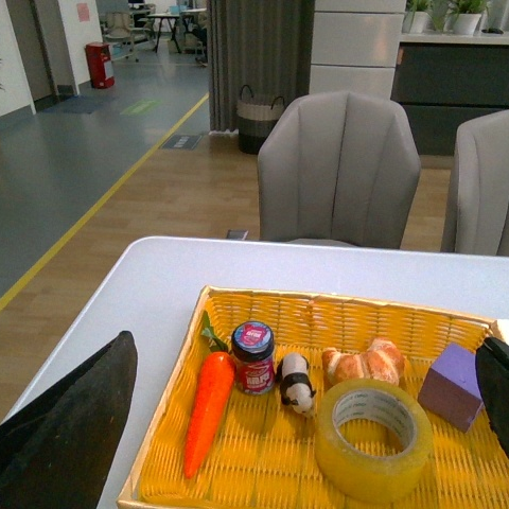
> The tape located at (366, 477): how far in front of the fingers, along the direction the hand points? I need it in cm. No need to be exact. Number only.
15
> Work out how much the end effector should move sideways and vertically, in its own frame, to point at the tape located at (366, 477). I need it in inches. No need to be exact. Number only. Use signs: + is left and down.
(-3, 11)
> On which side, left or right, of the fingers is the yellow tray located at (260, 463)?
left
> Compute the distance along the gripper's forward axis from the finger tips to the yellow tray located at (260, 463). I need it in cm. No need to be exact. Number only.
18
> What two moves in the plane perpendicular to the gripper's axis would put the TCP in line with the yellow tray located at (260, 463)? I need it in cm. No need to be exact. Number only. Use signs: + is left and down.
(1, 32)
